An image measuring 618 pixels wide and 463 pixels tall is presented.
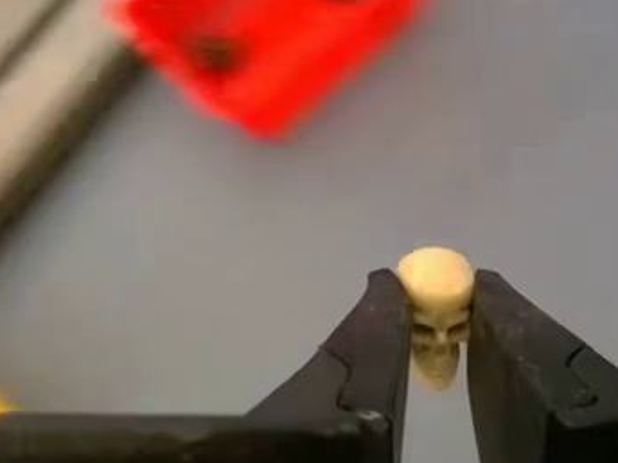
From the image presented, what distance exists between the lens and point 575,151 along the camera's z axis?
277 millimetres

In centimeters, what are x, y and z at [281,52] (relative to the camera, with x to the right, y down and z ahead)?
(-1.6, -10.6, 34.4)

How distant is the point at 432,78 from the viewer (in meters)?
0.31

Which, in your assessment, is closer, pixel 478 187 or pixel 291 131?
pixel 478 187

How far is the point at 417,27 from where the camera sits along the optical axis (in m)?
0.33

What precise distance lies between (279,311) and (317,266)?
29 mm

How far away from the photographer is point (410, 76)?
317 millimetres

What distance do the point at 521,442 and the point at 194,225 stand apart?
26.6 cm

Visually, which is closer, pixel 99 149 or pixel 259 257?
pixel 259 257

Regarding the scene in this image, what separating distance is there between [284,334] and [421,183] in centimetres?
10.1

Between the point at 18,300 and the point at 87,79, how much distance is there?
133 millimetres

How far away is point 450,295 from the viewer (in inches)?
3.90

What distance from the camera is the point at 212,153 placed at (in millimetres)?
333

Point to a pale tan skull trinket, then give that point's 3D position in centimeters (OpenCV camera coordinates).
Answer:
[437,291], at (2.2, 1.0, 9.9)

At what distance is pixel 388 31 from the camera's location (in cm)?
32.0

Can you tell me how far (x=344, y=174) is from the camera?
30.6cm

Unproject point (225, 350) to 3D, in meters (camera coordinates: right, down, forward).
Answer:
(-0.040, 0.057, 0.288)

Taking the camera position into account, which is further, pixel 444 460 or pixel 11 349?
pixel 11 349
